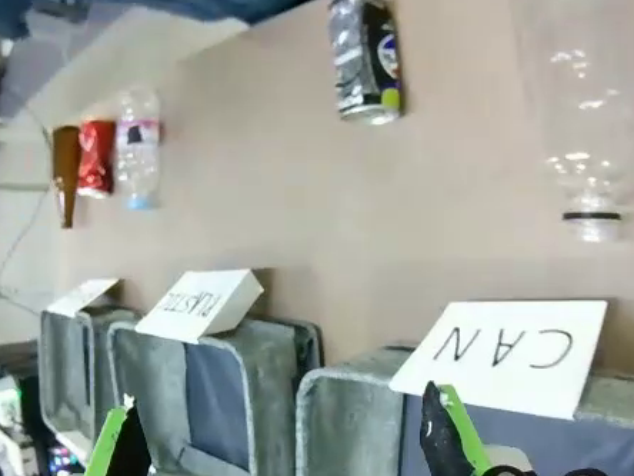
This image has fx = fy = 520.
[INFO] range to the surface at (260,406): 418 mm
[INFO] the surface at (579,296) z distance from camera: 324 mm
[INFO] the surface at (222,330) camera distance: 484 mm
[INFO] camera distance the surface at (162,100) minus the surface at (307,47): 208 mm
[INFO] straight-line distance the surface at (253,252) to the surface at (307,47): 224 mm
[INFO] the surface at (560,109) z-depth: 324 mm
